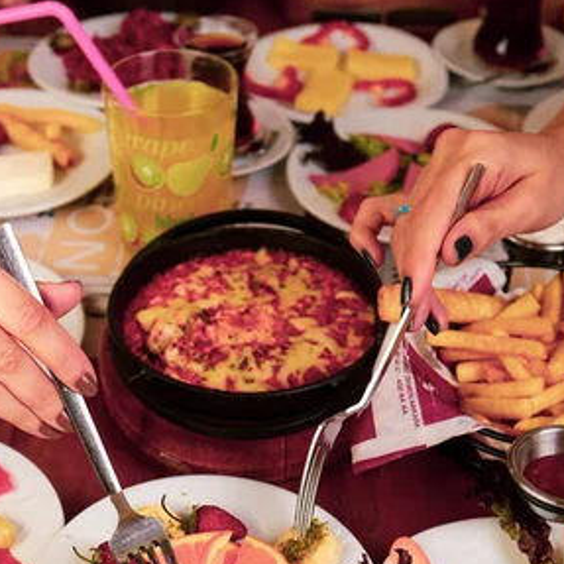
Q1. What would you say the width of the cast iron skillet is? Reply in plain English.
A1. About 15.6 cm, judging by the image.

Q2. How long would the scrambled egg dish at (250, 321) be if I held it up to a ruler? Reply in plain English.
A2. Around 15.4 cm long.

